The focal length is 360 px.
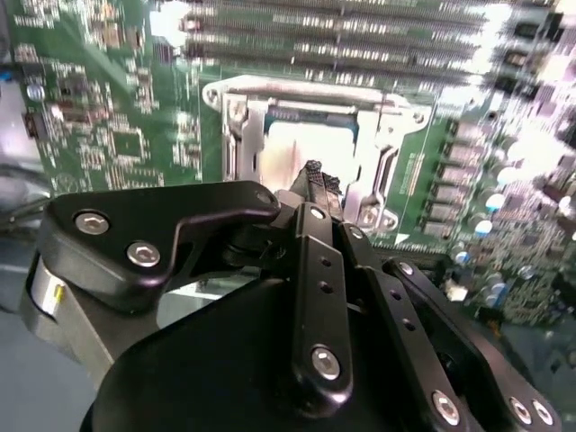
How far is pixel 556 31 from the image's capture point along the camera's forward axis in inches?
4.93

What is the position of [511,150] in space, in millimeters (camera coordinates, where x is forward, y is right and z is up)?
(157, 100, 28)

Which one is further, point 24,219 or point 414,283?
point 24,219

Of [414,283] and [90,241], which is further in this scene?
[414,283]

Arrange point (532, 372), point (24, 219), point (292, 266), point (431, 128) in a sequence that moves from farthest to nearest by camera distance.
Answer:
1. point (24, 219)
2. point (532, 372)
3. point (431, 128)
4. point (292, 266)

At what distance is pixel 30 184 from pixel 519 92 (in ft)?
0.870

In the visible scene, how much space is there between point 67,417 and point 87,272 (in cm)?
13.7

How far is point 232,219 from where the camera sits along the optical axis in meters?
0.099

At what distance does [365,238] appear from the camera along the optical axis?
4.95 inches

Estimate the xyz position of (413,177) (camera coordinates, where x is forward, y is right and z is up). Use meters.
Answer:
(0.176, 0.063, 0.018)

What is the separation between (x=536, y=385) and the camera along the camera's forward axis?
0.185 metres

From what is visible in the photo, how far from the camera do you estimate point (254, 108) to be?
16.0 cm

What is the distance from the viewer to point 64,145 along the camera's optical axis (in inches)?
7.31

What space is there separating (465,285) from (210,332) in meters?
0.163

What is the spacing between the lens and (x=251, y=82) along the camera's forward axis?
158mm

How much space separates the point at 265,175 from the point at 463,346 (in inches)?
4.46

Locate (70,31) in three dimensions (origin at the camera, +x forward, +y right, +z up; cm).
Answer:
(15.6, -9.6, 8.1)

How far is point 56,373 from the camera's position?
0.172 meters

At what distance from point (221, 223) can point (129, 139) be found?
0.112m

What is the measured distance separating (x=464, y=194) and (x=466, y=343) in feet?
0.341

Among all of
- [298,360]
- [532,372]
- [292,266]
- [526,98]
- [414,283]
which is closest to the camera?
[298,360]

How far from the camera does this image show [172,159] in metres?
0.184

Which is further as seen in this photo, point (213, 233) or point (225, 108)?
point (225, 108)
